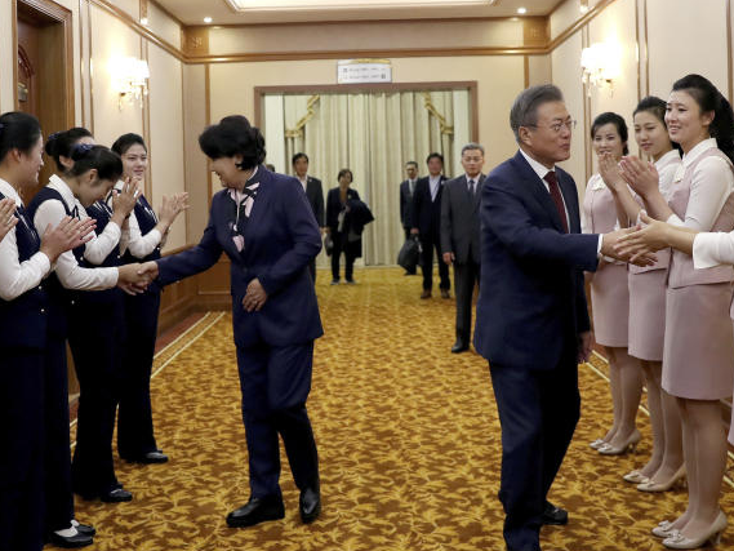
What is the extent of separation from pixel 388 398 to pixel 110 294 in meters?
2.69

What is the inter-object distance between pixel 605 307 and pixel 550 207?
166cm

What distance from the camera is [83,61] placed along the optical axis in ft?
23.6

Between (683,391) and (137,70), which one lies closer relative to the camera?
(683,391)

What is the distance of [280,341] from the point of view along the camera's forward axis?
3.72m

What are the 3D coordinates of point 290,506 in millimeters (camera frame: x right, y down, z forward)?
(-369, 1116, 4122)

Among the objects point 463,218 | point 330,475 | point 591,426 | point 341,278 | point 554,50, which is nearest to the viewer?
point 330,475

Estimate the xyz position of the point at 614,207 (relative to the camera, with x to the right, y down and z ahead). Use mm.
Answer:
(1354, -374, 4707)

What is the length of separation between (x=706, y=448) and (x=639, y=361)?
1104mm

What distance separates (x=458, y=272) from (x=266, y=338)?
451cm

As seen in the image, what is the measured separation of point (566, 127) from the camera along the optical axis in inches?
125

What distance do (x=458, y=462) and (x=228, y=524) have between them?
1.43 metres

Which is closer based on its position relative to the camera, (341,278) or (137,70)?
(137,70)

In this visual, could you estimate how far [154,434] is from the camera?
527cm

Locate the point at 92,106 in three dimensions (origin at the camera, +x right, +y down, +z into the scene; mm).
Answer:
(-2384, -1466, 7359)

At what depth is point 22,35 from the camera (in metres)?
6.52

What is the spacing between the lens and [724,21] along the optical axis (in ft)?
18.3

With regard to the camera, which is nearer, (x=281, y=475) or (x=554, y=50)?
(x=281, y=475)

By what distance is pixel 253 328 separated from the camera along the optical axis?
376cm

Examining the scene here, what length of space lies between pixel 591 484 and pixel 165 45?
7.68 m

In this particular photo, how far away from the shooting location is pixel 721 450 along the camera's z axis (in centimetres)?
342

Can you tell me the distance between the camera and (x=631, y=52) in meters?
7.62

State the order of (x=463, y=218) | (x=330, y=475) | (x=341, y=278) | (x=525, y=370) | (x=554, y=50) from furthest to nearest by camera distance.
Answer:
(x=341, y=278), (x=554, y=50), (x=463, y=218), (x=330, y=475), (x=525, y=370)
